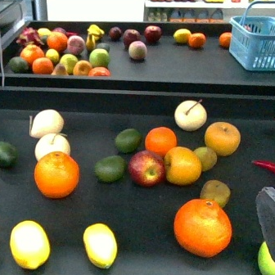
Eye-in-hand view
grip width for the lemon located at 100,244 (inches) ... 2.3
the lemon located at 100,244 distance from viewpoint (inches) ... 22.1
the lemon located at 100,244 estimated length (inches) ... 3.2
